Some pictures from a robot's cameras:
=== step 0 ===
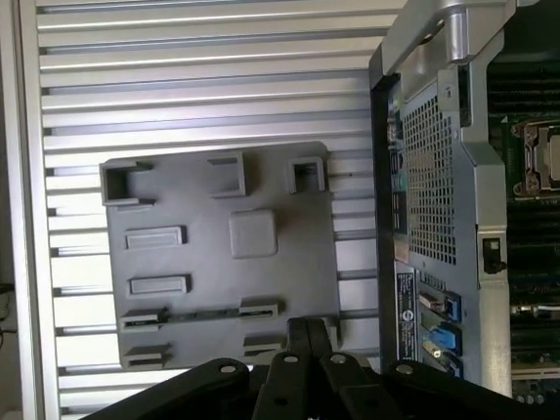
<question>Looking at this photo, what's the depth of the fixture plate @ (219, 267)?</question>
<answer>Approximately 371 millimetres.</answer>
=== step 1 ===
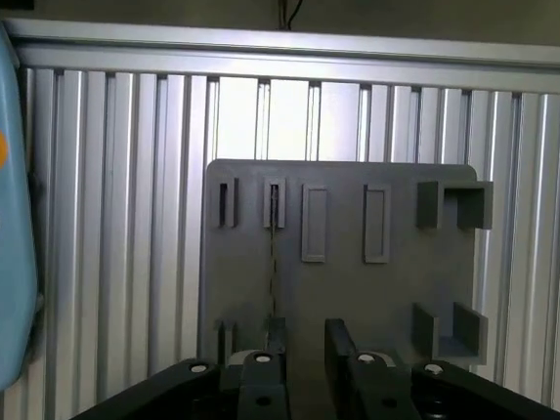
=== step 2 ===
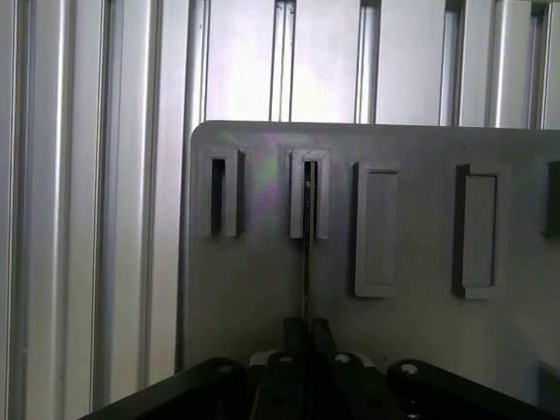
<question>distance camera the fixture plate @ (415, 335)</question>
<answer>Somewhere near 174 millimetres.</answer>
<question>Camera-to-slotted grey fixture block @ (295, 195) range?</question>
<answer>The slotted grey fixture block @ (295, 195) sits about 153 millimetres away.</answer>
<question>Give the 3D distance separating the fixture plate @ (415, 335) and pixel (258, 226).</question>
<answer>Roughly 87 millimetres.</answer>
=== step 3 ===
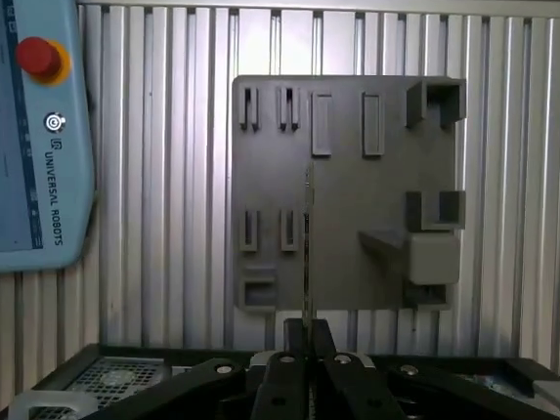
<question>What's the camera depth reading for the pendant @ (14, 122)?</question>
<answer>319 millimetres, roughly.</answer>
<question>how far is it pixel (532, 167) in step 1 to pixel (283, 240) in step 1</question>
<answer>Just about 209 millimetres.</answer>
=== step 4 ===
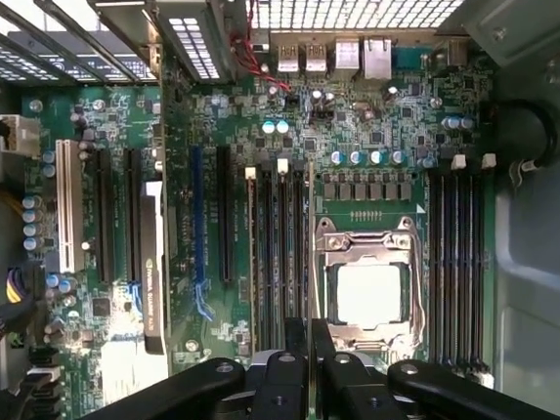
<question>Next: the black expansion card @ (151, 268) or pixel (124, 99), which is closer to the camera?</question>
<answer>It's the black expansion card @ (151, 268).</answer>
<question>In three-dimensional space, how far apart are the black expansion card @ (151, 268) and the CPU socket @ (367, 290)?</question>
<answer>Close to 143 millimetres.</answer>
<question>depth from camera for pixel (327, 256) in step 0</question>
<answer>The camera is 375 millimetres from pixel (327, 256) in step 0.</answer>
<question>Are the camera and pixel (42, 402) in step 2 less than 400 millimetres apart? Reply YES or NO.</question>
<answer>YES</answer>
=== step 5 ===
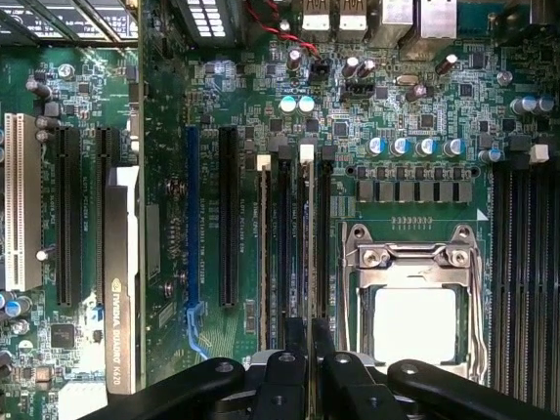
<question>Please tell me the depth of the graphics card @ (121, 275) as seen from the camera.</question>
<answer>129 millimetres, roughly.</answer>
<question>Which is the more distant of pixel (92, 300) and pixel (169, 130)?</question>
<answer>Pixel (92, 300) is more distant.</answer>
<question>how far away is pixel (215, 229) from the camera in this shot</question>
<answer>Maybe 199 millimetres.</answer>
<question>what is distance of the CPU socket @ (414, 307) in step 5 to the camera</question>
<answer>I'd estimate 196 millimetres.</answer>
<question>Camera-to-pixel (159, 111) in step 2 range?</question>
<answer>Estimated at 178 millimetres.</answer>
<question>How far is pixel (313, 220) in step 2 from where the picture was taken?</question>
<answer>152 millimetres from the camera.</answer>
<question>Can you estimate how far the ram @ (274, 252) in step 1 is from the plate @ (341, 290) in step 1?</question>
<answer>Close to 59 millimetres.</answer>
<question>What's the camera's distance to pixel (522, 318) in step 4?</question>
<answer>That's 242 millimetres.</answer>
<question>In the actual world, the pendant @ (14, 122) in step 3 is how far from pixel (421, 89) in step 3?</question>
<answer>My estimate is 342 millimetres.</answer>
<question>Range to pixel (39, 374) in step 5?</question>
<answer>Approximately 196 millimetres.</answer>
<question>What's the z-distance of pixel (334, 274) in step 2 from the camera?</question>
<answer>Approximately 173 millimetres.</answer>
